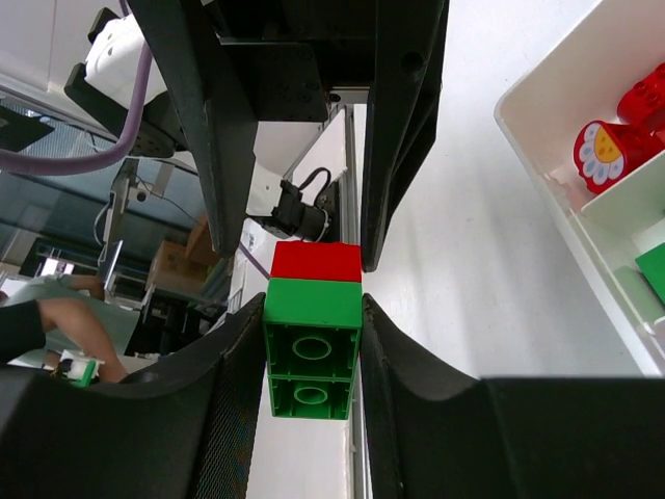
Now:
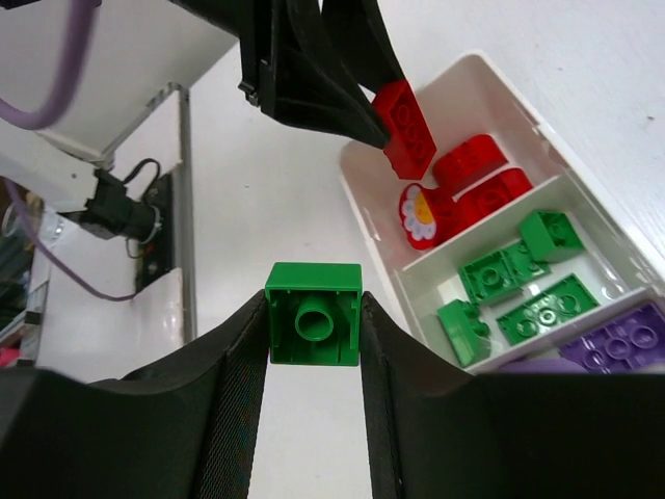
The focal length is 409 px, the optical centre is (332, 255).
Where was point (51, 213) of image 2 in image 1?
[245, 231]
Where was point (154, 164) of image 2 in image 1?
[325, 173]
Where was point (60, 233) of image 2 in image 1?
[252, 247]
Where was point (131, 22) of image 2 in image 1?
hidden
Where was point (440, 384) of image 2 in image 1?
on the gripper
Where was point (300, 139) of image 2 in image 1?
[459, 120]
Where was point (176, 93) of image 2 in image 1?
[342, 111]
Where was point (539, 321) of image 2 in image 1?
out of view
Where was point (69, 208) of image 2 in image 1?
[259, 213]
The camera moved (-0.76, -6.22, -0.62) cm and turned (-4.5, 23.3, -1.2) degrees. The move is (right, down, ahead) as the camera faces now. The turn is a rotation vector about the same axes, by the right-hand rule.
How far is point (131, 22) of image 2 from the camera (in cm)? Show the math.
Same point in image 1: hidden, so can't triangulate
Depth by eye ≈ 70.3 cm
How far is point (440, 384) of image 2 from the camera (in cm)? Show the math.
Same point in image 1: it moves with the camera, so can't triangulate
Depth by eye ≈ 7.1 cm
